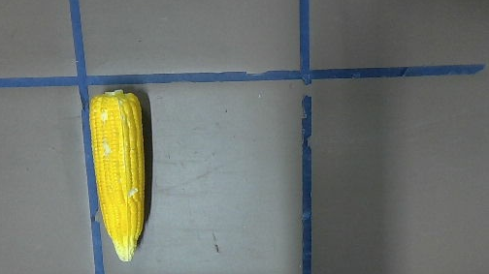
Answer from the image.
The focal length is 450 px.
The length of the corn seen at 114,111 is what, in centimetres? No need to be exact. Best guess, 18 centimetres.
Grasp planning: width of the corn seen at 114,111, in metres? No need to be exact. 0.05 metres
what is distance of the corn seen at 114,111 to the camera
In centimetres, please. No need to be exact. Close to 44 centimetres.
